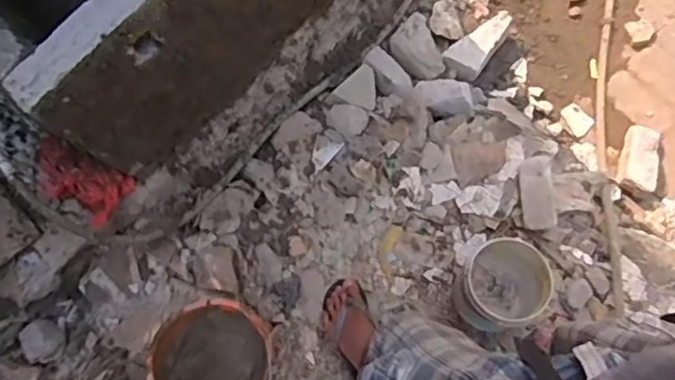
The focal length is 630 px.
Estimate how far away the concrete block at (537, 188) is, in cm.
146.2
